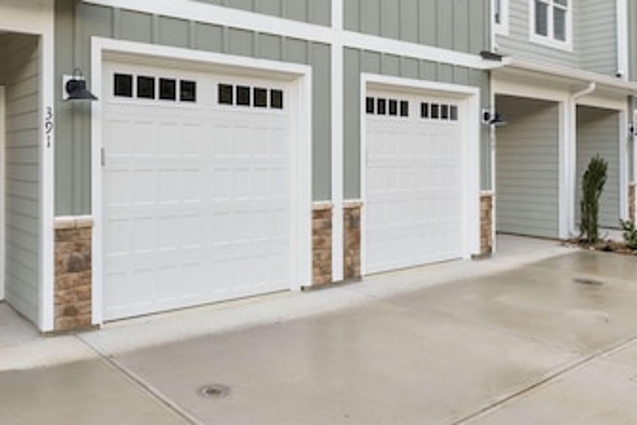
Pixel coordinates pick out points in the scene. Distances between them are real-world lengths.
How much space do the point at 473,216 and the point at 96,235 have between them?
5936 millimetres

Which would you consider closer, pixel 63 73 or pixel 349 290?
pixel 63 73

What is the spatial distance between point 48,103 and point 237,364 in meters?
2.63

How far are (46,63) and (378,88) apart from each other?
14.5 feet

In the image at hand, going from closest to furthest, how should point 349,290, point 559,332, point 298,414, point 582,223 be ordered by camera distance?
point 298,414 < point 559,332 < point 349,290 < point 582,223

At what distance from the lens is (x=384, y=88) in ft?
24.9

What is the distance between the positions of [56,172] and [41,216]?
1.30 ft

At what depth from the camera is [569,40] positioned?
12180mm

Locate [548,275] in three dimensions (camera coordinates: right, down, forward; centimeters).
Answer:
(291, 77, 819)

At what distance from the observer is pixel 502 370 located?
4610mm

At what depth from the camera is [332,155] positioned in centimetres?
677

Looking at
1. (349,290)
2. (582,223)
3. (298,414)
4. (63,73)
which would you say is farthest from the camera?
(582,223)

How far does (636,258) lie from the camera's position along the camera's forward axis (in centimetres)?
979

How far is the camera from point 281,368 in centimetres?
431

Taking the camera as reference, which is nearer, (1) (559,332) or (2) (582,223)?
(1) (559,332)

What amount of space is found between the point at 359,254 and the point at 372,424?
3.78 meters

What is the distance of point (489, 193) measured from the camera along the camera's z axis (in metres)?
9.12

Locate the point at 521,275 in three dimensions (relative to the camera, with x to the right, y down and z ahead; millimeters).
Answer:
(2557, 769, 8107)

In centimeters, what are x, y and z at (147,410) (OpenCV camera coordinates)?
(-107, 122, 347)

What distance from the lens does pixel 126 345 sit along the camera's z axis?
4.53 m

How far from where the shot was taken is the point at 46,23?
14.1ft

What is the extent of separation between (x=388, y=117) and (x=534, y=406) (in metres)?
4.47

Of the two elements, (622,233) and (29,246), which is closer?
(29,246)
